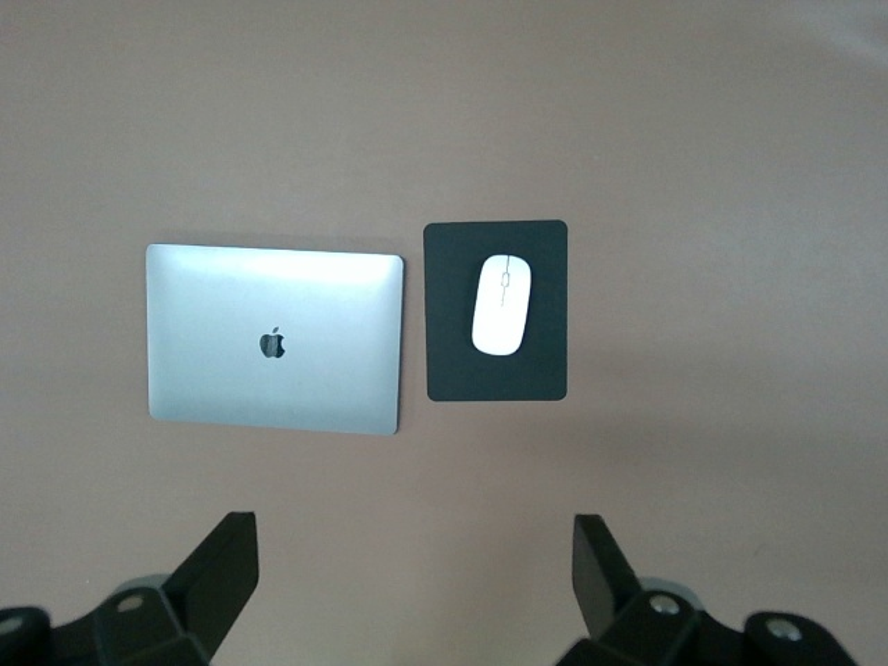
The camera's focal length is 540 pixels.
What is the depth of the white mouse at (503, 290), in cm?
60.5
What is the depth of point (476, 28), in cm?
59.0
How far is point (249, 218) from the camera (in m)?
0.625
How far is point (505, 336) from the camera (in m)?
0.607
